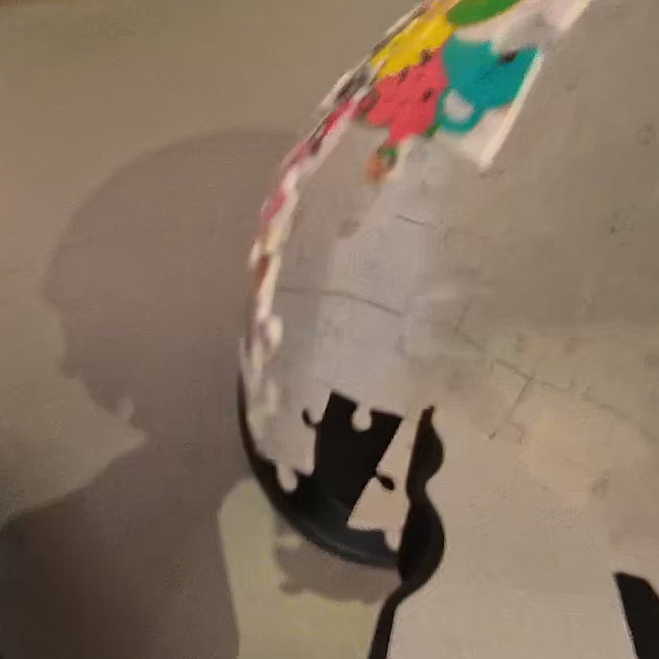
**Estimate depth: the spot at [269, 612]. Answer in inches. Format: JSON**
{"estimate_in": 6.7}

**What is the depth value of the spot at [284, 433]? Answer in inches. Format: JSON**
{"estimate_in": 5.0}

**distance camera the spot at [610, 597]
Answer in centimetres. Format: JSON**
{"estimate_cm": 8.6}

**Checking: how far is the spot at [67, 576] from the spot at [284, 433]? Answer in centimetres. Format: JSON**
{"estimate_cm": 7.4}

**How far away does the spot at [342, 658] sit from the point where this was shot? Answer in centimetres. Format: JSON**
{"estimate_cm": 17.6}

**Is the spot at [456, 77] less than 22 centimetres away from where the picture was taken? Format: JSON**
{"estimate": true}

